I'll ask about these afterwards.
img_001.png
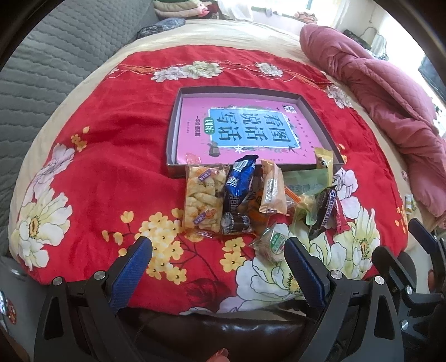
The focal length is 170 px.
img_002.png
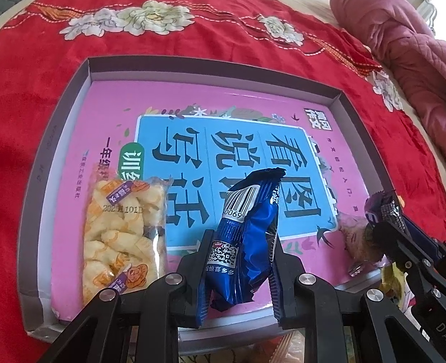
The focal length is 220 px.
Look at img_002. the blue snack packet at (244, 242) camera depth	9.0cm
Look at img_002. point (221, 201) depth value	16.1cm
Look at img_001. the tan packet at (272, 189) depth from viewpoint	19.3cm
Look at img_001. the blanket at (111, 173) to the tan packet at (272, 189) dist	23.4cm
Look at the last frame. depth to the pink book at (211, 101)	20.7cm
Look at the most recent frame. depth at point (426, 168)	28.7cm
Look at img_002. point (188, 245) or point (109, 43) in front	Point (188, 245)
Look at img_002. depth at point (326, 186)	19.4cm
